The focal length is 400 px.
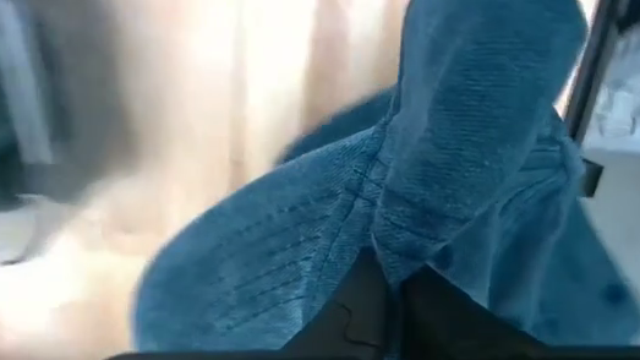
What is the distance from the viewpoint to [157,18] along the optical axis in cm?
26.8

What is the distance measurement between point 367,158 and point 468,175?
3.5 centimetres

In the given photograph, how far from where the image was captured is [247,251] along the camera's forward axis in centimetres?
14.3

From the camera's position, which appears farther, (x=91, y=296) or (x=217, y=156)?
(x=91, y=296)

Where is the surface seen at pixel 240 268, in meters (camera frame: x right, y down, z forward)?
(-0.029, 0.033, 0.146)

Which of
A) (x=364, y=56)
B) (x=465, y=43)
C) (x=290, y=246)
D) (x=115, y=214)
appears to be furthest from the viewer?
(x=115, y=214)

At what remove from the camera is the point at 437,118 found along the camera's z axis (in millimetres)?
83

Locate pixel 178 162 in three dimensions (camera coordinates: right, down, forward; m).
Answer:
(-0.104, -0.013, 0.298)

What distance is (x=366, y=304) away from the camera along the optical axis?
71 millimetres

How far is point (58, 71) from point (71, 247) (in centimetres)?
13.6

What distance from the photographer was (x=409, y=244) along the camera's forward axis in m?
0.09

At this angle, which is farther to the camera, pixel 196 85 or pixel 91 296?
pixel 91 296

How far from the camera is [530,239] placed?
0.12 metres

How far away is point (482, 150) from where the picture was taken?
0.267 feet

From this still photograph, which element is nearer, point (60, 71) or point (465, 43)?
point (465, 43)

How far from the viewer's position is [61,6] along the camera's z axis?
0.27m

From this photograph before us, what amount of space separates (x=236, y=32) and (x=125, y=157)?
12.3 centimetres

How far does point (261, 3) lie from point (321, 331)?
246mm

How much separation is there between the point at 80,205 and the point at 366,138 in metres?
0.28

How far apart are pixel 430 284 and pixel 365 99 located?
21.3 cm

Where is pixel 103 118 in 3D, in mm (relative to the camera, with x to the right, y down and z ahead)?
(-153, -43, 290)

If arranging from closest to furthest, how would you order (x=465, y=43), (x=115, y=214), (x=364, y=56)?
(x=465, y=43), (x=364, y=56), (x=115, y=214)

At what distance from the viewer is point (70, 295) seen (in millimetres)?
337
